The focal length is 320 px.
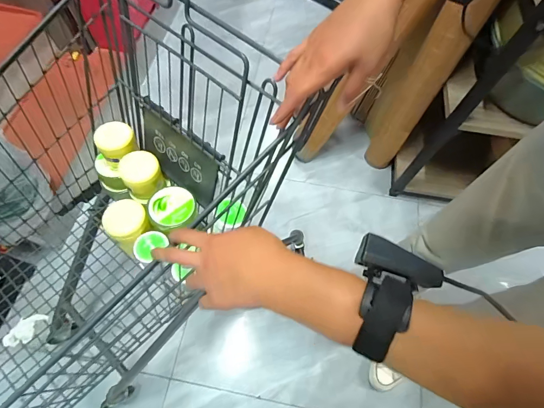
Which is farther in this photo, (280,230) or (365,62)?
(280,230)

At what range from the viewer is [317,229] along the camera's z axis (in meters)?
1.243

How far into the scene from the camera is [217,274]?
0.304 metres

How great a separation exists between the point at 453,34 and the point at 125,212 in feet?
3.038

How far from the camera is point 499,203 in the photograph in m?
0.550

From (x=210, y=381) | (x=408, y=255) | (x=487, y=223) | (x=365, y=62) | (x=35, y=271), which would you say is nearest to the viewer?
(x=408, y=255)

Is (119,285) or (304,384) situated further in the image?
(304,384)

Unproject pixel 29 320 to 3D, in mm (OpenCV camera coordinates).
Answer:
(-495, 237, 638)

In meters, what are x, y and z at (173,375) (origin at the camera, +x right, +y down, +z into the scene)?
(-0.319, 0.557, 1.023)

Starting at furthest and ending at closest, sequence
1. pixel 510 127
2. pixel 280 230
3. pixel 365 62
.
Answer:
pixel 280 230 → pixel 510 127 → pixel 365 62

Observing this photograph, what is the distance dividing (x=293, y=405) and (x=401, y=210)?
817 mm

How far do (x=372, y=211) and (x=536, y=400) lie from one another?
1.117m

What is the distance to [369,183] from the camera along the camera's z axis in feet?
4.377

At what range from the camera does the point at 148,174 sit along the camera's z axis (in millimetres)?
660

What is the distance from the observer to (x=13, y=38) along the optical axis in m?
1.135

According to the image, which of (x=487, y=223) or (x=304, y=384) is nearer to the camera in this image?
(x=487, y=223)

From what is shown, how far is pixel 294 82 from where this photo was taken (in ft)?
1.253

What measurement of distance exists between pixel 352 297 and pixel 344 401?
96.6cm

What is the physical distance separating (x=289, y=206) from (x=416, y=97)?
585mm

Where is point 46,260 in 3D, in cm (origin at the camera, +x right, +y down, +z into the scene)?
(-52.0, 13.0, 72.1)

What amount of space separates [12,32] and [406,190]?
1.587 meters

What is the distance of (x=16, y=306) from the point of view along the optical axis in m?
0.664

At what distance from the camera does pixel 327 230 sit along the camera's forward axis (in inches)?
48.99
